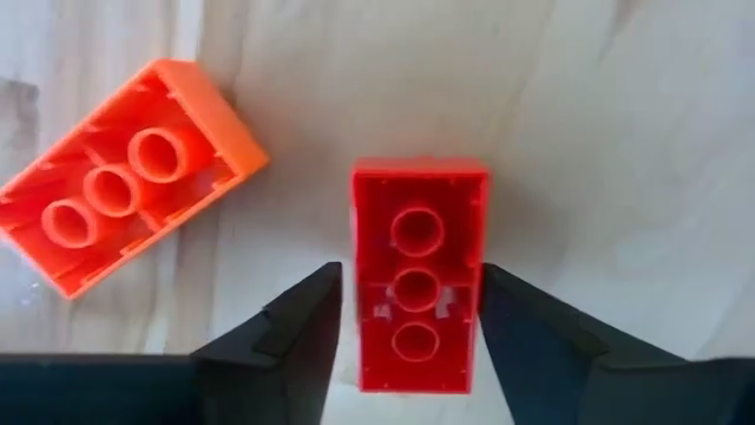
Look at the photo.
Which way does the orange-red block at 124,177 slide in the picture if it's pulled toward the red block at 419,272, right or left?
right

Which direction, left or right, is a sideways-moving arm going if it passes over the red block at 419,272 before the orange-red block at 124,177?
left

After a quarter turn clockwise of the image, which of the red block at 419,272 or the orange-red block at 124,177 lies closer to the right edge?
the orange-red block

